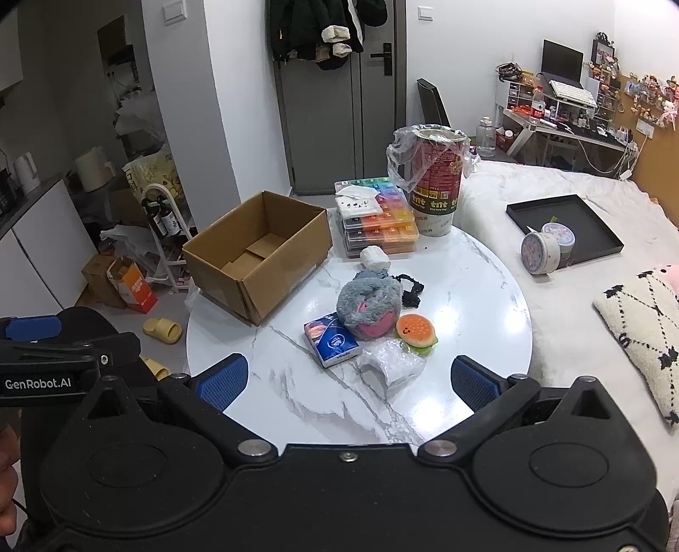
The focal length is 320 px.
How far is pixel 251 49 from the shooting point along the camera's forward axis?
1159mm

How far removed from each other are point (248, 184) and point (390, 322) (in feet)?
3.63

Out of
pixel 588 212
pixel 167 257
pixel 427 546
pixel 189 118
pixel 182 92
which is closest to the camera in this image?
pixel 427 546

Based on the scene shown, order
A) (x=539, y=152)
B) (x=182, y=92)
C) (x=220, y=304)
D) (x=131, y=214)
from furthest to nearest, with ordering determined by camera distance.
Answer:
(x=539, y=152) → (x=131, y=214) → (x=182, y=92) → (x=220, y=304)

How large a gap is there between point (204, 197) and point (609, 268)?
161.0 cm

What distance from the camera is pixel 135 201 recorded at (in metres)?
1.45

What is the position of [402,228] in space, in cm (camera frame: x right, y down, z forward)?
(9.9, -9.4, 56.5)

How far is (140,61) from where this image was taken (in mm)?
1281

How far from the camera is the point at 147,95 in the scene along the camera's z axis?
93.2 cm

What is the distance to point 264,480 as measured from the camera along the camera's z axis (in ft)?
0.15

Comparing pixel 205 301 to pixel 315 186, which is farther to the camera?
pixel 315 186

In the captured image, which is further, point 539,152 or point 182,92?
point 539,152

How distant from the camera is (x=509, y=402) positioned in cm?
7.2

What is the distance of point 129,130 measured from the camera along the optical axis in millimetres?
1106

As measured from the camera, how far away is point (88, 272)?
4.262 feet

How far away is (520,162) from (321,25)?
55.92 inches

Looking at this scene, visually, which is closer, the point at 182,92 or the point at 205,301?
the point at 205,301

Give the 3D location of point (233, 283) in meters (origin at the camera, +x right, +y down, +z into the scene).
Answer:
(-0.155, 0.005, 0.409)

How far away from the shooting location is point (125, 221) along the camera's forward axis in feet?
5.27

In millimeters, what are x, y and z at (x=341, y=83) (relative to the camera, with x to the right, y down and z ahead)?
(-39, -1194, 1665)

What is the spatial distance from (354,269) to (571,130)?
1.75 meters

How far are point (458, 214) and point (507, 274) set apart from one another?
0.78 m

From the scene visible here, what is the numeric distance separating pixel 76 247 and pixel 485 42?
109.27 inches
